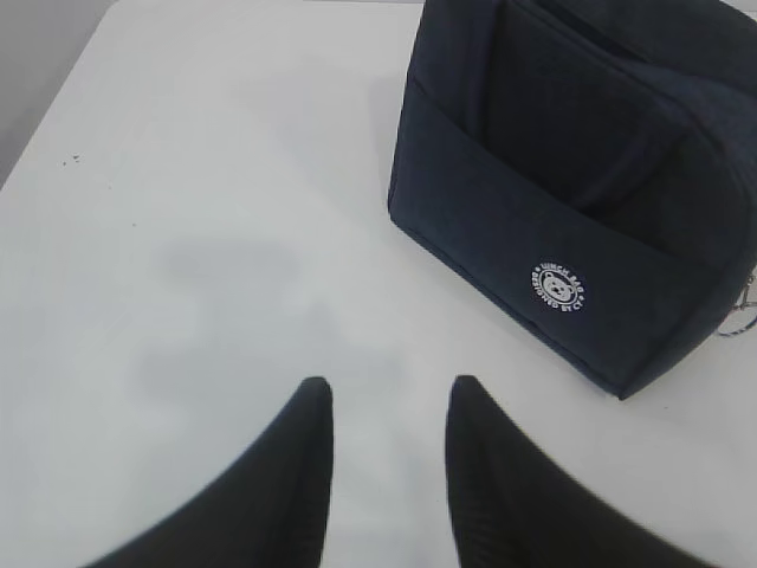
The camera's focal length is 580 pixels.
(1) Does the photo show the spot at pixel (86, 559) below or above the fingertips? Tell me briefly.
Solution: In the photo, the spot at pixel (86, 559) is below the fingertips.
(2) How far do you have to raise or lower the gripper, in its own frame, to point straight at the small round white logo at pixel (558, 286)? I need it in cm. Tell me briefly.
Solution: Shift 5.4 centimeters down.
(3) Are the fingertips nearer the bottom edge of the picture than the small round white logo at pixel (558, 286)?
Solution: Yes.
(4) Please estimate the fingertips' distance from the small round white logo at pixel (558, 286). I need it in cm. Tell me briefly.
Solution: Estimated at 23.2 centimeters.
